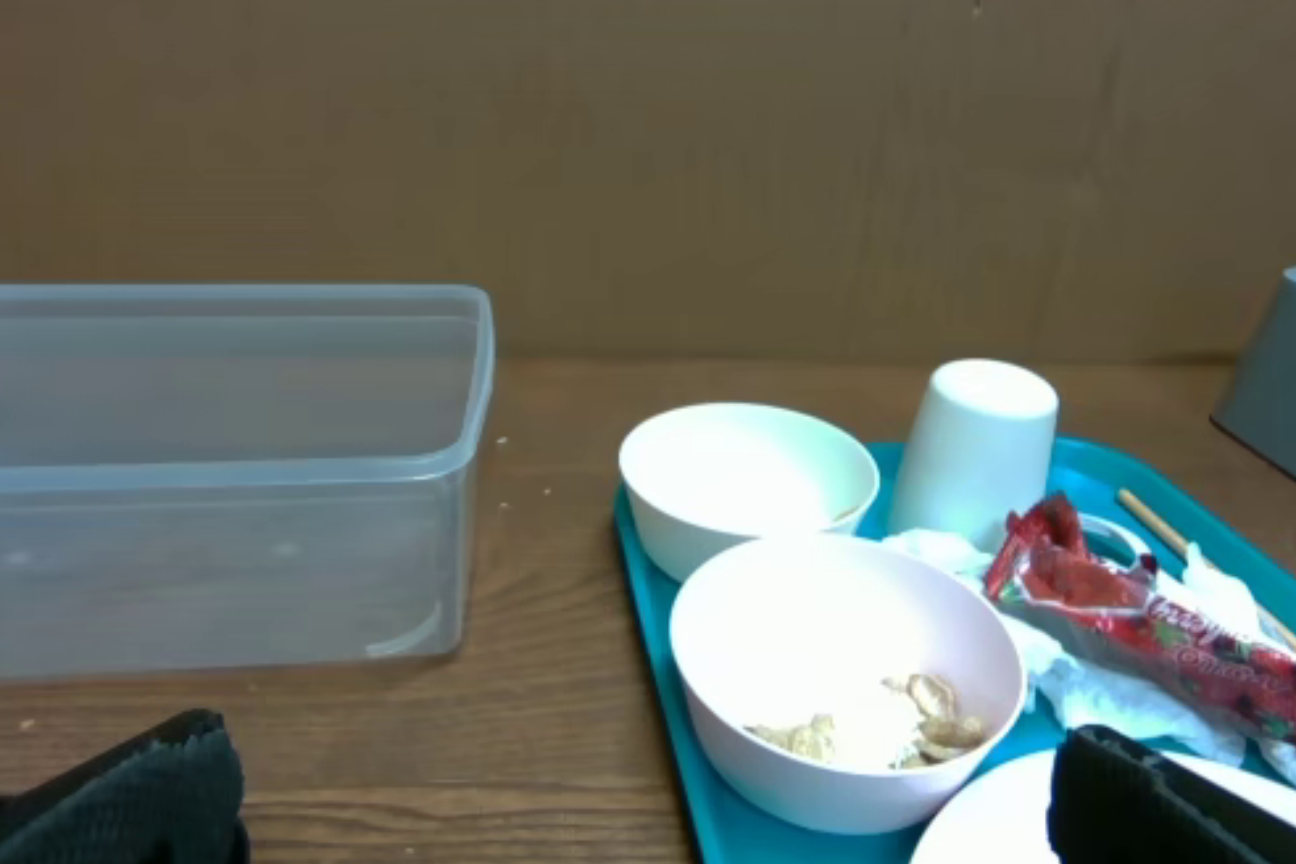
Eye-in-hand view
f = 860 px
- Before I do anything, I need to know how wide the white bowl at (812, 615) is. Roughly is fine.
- 11 cm
